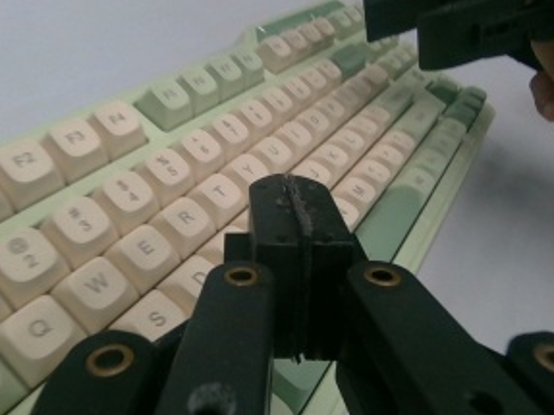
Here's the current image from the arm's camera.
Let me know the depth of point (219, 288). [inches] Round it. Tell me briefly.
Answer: Somewhere near 3 in.
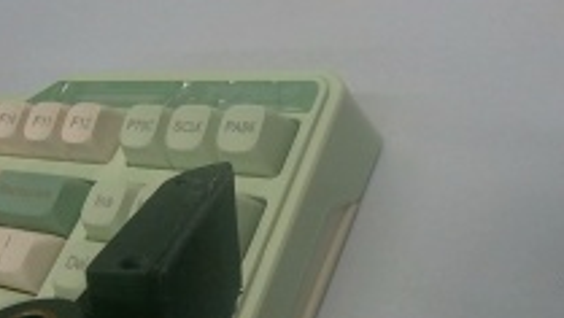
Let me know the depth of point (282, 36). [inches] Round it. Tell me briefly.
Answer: Somewhere near 10 in.
